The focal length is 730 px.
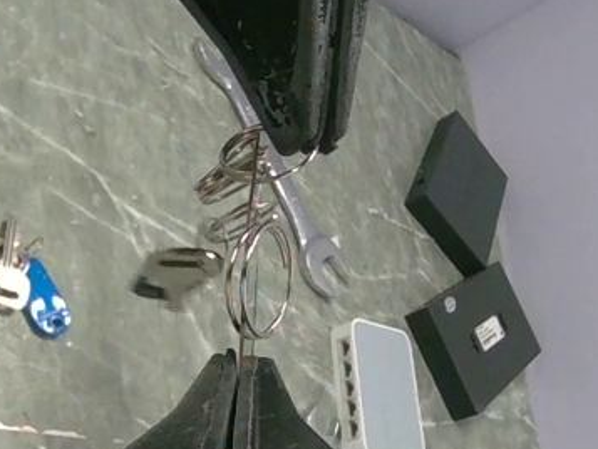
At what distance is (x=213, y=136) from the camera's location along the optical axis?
53.7 cm

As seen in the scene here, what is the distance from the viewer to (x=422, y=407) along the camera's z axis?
23.28 inches

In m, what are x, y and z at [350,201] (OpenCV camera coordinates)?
(0.044, -0.018, 0.631)

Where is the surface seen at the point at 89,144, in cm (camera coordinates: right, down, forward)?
(-13.1, -4.9, 45.4)

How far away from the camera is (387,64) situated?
0.77 metres

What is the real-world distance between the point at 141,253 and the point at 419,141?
39.3cm

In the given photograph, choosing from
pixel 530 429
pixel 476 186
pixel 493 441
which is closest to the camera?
pixel 493 441

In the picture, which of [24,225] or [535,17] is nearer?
[24,225]

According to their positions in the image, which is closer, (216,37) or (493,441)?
(216,37)

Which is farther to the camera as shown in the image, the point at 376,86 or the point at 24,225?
the point at 376,86

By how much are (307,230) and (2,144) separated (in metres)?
0.24

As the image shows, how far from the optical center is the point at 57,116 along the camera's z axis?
445mm

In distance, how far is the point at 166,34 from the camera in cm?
54.6

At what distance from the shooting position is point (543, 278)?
761 millimetres

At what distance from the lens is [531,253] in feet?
2.56

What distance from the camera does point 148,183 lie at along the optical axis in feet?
1.56

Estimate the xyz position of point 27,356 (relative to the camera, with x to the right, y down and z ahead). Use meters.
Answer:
(-0.142, 0.069, 0.369)

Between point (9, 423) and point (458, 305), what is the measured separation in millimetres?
409

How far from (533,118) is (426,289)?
0.29 m

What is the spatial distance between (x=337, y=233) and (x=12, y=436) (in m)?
0.32

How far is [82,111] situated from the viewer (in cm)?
46.0

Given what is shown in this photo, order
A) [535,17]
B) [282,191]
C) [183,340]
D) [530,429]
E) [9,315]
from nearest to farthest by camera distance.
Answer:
[9,315], [183,340], [282,191], [530,429], [535,17]
